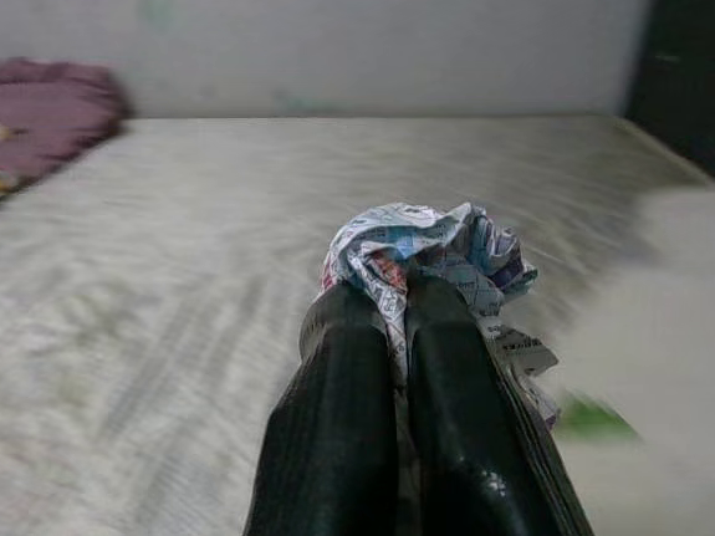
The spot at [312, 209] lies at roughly eighty-three centimetres from the camera.
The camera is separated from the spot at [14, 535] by thirty-six centimetres.
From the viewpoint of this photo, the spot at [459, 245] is ten centimetres away.
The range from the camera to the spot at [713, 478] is twenty-three centimetres.
